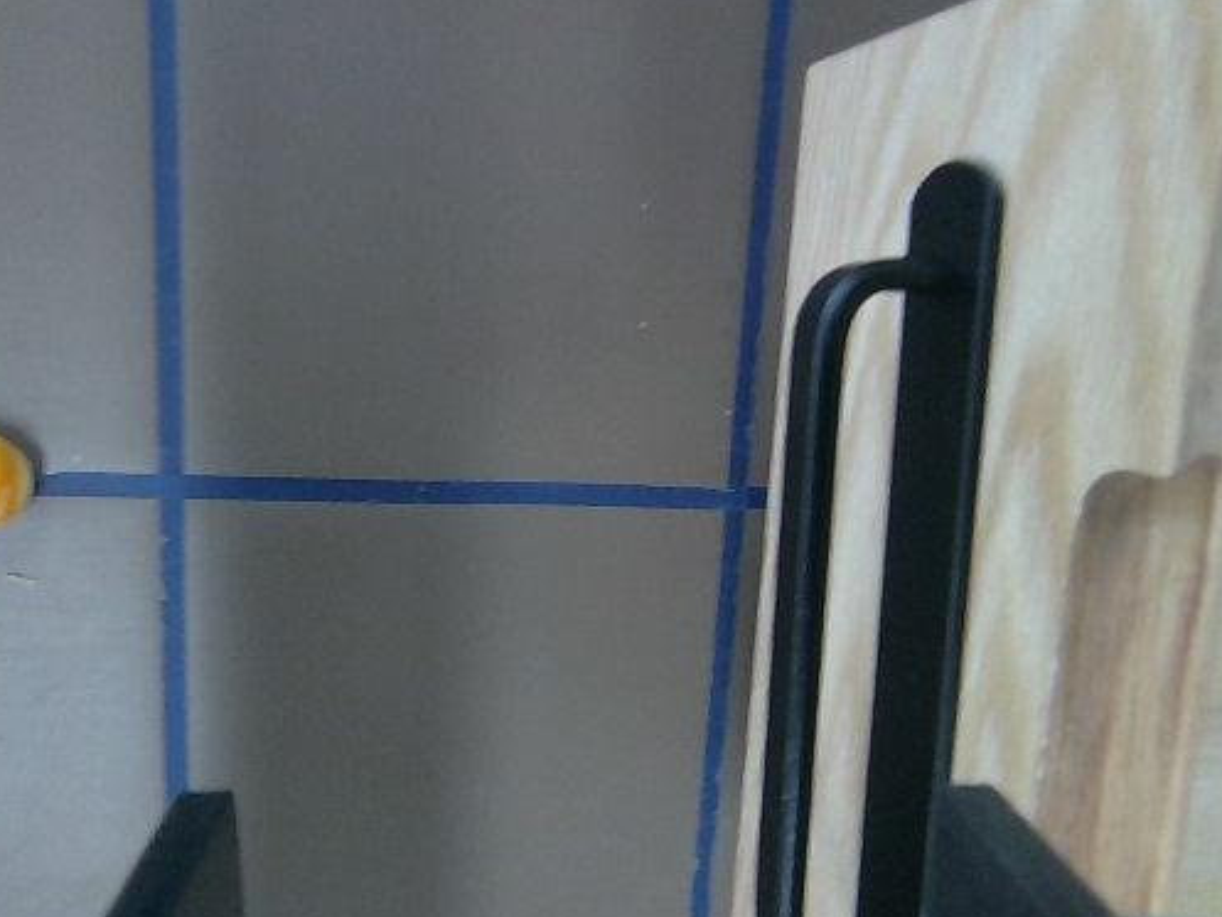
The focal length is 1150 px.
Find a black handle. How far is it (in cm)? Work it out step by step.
Position in the image: (957, 207)
Endpoints: (776, 606), (962, 623)
Span in the image = √((962 − 776)² + (623 − 606)²) = 187 px
Actual span ≈ 4.6 cm
Distance = focal length × actual span / span in the image = 1150 × 4.6 / 187 = 28.3 cm
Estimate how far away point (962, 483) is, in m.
0.29
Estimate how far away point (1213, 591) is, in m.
0.24
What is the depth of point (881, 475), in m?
0.32
